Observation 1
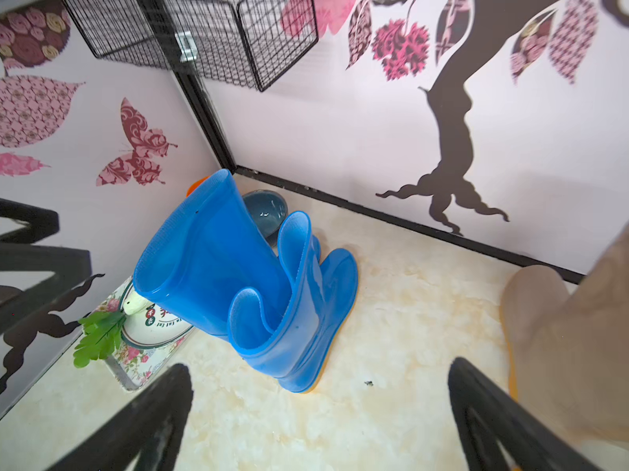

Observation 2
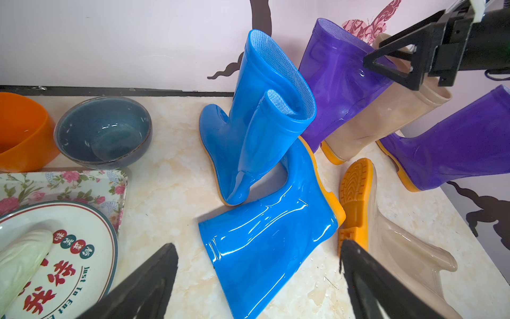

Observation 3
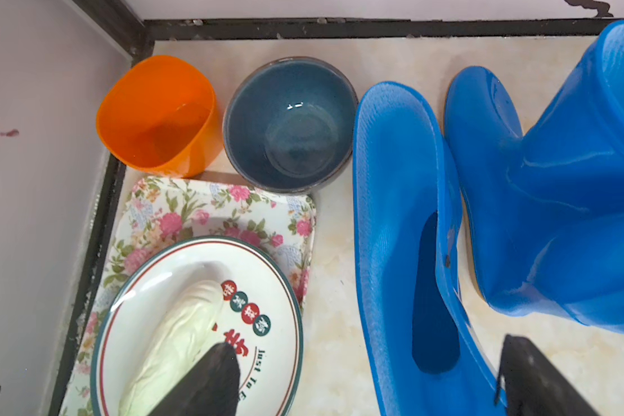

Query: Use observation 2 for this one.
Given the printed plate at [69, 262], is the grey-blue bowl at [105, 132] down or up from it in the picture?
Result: up
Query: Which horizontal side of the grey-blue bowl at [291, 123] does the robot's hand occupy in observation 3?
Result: right
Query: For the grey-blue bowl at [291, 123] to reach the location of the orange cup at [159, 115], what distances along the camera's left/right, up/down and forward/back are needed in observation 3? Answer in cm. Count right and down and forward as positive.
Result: [-14.9, -0.8, 0.0]
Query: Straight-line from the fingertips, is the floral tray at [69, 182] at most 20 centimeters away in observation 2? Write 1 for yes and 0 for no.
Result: 0
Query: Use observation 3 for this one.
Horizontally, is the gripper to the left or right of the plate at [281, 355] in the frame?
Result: right
